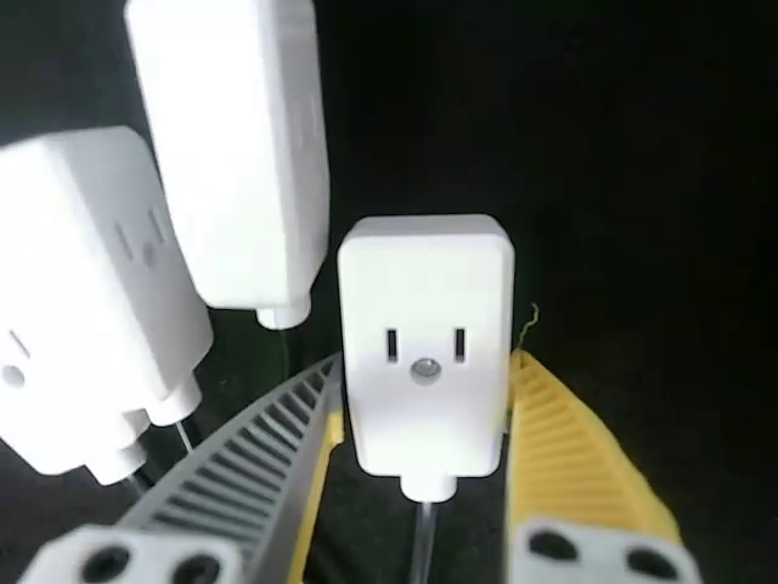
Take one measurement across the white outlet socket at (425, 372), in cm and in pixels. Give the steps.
Real size ≈ 3.2 cm
Edges: (345, 372), (508, 372)
Size in pixels = 508 − 345 = 163 px
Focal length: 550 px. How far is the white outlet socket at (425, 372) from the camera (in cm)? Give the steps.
Depth = focal length × real size ÷ size in pixels = 550 × 3.2 ÷ 163 = 10.8 cm
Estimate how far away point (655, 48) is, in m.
0.108
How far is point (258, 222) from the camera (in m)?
0.097
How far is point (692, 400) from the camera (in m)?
0.138
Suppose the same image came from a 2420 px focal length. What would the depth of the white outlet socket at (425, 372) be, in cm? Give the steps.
Depth = focal length × real size ÷ size in pixels = 2420 × 3.2 ÷ 163 = 47.5 cm
